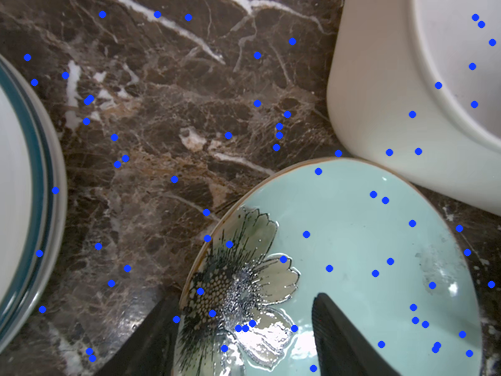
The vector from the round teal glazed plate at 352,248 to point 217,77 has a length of 5.5 inches.
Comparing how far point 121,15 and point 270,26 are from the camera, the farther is point 270,26.
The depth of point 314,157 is 6.0 inches.
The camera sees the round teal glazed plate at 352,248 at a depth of 5.6 inches.
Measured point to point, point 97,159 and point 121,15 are 3.4 inches apart.
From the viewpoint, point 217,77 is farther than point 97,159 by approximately 0.8 inches.
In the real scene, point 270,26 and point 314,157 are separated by 3.8 inches, point to point.
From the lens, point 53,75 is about 4.7 inches away.
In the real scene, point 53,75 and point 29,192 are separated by 2.8 inches, point to point.
